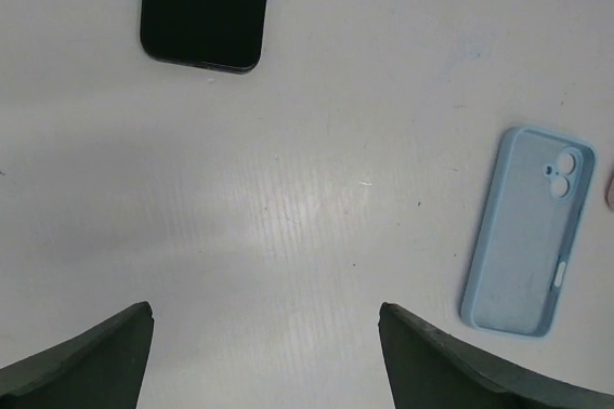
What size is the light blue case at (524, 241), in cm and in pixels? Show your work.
True size ≈ 15.0 cm
Opposite edges: (500, 331), (553, 133)
Apparent size = sqrt((553 - 500)^2 + (331 - 133)^2) = 205 px
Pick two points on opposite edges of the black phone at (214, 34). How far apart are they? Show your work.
True size ≈ 7.1 cm
Opposite edges: (141, 34), (262, 34)
Apparent size = 262 - 141 = 121 px
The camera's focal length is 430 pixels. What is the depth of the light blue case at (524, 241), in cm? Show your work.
Distance = focal length * true size / apparent size = 430 * 15.0 / 205 = 31.5 cm
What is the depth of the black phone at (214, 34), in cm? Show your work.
Distance = focal length * true size / apparent size = 430 * 7.1 / 121 = 25.2 cm
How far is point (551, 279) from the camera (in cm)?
32.3
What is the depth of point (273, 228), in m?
0.274
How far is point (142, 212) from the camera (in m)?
0.257
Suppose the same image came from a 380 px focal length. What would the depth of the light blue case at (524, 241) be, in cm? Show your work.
Distance = focal length * true size / apparent size = 380 * 15.0 / 205 = 27.8 cm
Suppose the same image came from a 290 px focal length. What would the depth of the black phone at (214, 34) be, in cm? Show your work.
Distance = focal length * true size / apparent size = 290 * 7.1 / 121 = 17.0 cm
